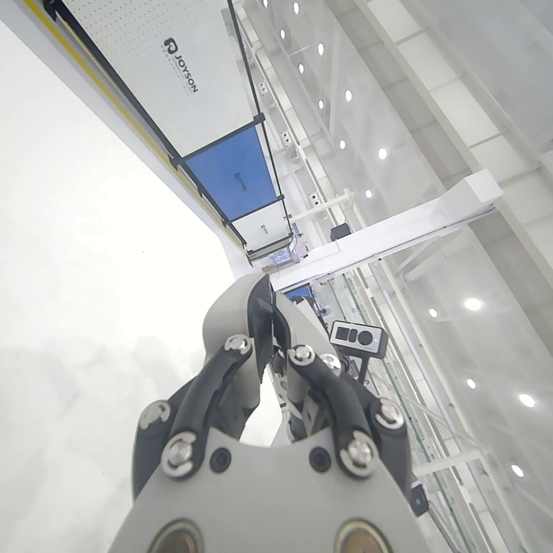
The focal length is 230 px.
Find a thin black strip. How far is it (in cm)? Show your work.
Location: (259, 118)
Opposite edges: (175, 164), (264, 115)
Apparent size = sqrt((264 - 175)^2 + (164 - 115)^2) = 102 px
Real size ≈ 80.5 cm
Depth = focal length * real size / apparent size = 230 * 80.5 / 102 = 181.5 cm
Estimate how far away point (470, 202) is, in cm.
252.4
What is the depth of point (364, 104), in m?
3.750
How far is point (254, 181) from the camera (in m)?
2.305
